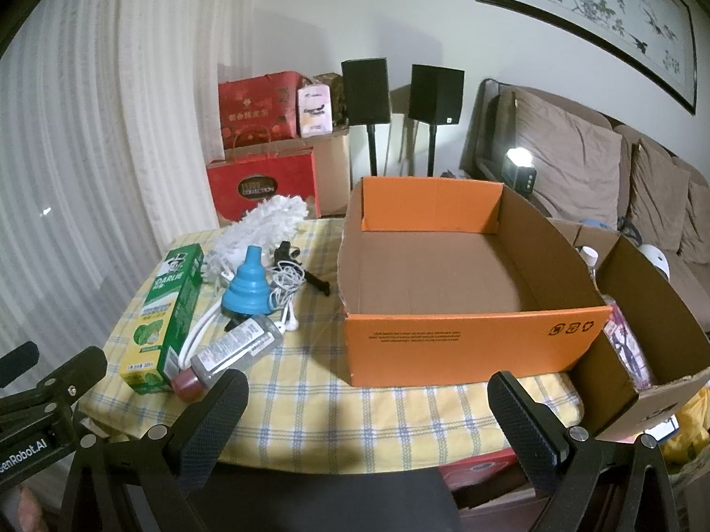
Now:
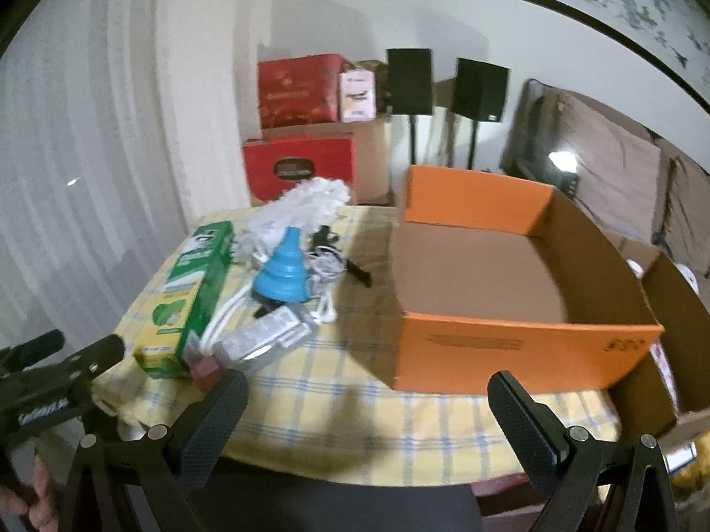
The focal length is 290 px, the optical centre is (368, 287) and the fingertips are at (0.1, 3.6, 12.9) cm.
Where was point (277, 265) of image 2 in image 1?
[241, 282]
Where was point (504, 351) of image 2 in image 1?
[446, 343]
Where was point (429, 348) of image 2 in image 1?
[378, 346]
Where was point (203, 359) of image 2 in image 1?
[182, 372]
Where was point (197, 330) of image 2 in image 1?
[175, 346]
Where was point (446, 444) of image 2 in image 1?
[404, 432]
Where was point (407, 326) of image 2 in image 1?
[349, 327]
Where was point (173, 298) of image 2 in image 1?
[151, 319]
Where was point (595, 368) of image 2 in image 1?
[548, 352]
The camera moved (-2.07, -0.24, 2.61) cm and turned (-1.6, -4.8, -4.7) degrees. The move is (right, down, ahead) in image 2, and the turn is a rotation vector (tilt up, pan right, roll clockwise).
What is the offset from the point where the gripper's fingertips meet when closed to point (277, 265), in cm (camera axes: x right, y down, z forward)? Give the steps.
Same point in image 1: (241, 282)
Lens distortion: small
Corrected for the turn = (241, 282) rotated by (1.6, 4.8, 4.7) degrees = (270, 265)
Parallax in x = 270 - 277 = -7 px, too small to triangulate
Depth ~ 28.3 cm
Right of the camera ~ -9.2 cm
Down from the camera ~ -2.2 cm
From the fingertips = (right, down, depth) - fingertips = (-9.2, -2.2, 28.3) - (0.1, 3.6, 12.9) = (-9.3, -5.8, 15.4) cm
Between the fingers? no
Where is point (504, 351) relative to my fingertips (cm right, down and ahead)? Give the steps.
Same point in image 1: (446, 343)
Lens distortion: too large to triangulate
Depth ~ 17.8 cm
Right of the camera ~ 9.3 cm
Down from the camera ~ 4.4 cm
From the fingertips = (right, down, depth) - fingertips = (9.3, 4.4, 17.8) - (0.1, 3.6, 12.9) = (9.2, 0.8, 4.9) cm
Between the fingers? no
